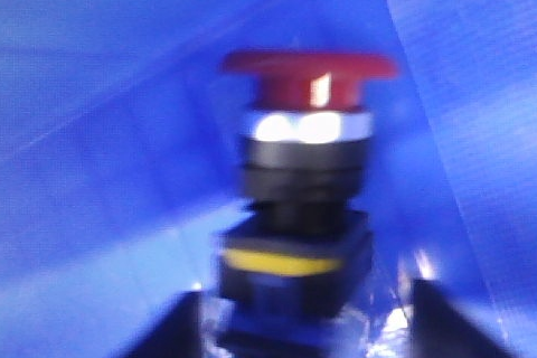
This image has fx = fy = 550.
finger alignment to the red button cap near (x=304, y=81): Left 0.1 centimeters, up 5.0 centimeters.
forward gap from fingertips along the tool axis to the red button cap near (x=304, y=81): 1.3 centimeters.
